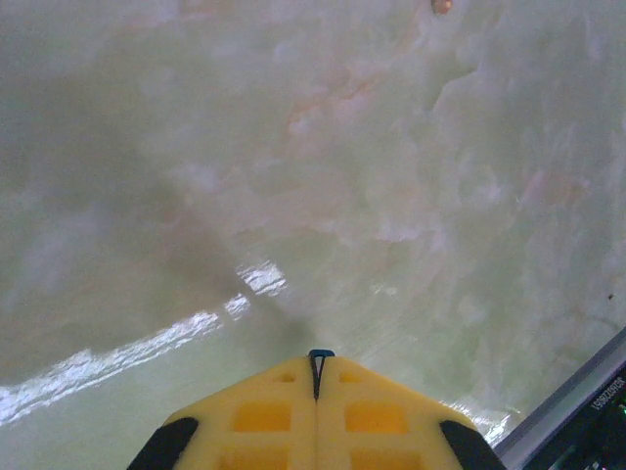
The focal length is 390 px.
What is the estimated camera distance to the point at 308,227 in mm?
122

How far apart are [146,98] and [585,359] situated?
0.325 meters

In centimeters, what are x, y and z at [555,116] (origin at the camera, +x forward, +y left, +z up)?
(17.8, -11.3, 5.5)

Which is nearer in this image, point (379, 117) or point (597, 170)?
point (379, 117)

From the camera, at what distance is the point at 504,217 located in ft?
0.581

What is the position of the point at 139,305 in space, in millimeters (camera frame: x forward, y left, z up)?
(101, 46, -18)

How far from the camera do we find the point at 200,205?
0.102m

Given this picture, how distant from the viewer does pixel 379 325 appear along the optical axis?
151 mm

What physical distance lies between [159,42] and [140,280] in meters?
0.058

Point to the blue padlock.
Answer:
(322, 353)

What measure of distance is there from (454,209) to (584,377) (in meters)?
0.223

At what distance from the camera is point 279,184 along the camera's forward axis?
11.3 cm

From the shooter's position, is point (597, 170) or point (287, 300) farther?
point (597, 170)

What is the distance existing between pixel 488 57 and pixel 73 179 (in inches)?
5.71

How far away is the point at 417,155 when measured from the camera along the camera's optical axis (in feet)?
0.455

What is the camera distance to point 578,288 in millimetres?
239

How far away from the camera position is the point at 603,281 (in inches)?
10.08

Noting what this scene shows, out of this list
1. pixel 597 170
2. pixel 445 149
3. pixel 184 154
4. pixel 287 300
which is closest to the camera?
pixel 184 154
